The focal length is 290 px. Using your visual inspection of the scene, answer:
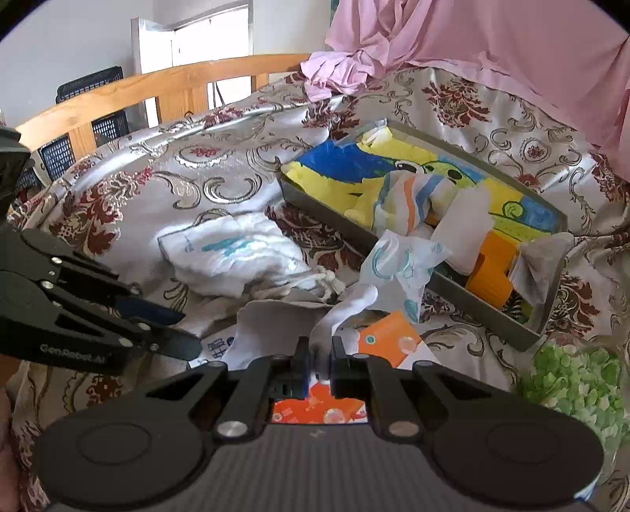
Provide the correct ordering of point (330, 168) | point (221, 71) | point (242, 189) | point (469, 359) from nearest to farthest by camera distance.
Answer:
point (469, 359)
point (242, 189)
point (330, 168)
point (221, 71)

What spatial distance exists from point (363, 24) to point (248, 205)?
914mm

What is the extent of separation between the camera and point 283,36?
100.8 centimetres

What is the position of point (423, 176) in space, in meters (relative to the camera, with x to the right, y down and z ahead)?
(0.114, -0.107, 0.294)

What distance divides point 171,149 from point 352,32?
88.6cm

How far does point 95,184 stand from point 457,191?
1.447 ft

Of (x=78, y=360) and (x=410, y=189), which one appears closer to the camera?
(x=78, y=360)

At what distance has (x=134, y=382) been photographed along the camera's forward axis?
171mm

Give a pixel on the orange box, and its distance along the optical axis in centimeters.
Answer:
(389, 335), 19.8 centimeters

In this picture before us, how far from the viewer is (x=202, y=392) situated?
0.07m

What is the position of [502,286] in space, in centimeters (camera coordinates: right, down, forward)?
(17.1, 1.1, 23.4)

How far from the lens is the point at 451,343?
234mm

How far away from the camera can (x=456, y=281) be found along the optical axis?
0.940 ft

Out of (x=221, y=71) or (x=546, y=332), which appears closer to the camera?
(x=546, y=332)

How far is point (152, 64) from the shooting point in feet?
3.35

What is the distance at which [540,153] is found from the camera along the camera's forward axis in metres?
0.38

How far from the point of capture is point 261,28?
1.03m

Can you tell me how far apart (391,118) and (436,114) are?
0.300 feet
